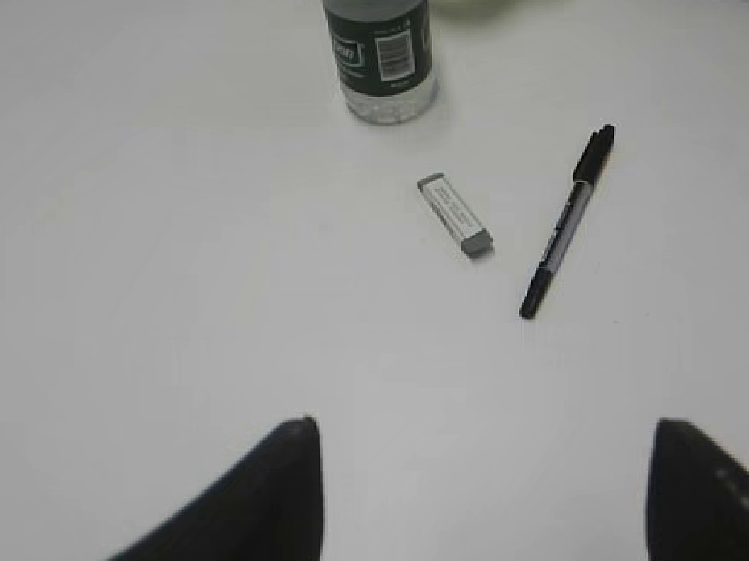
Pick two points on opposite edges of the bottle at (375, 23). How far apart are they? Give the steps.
Physical size ≈ 5.4 cm
Edges: (329, 29), (427, 18)
Size in pixels = sqrt((427 - 329)^2 + (29 - 18)^2) = 99 px
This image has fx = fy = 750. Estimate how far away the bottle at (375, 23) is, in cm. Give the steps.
Depth = focal length * physical size / size in pixels = 750 * 5.4 / 99 = 40.9 cm
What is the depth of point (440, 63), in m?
0.497
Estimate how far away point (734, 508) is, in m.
0.089
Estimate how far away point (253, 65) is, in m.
0.502
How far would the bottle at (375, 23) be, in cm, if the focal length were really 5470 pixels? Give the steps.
Depth = focal length * physical size / size in pixels = 5470 * 5.4 / 99 = 298.4 cm
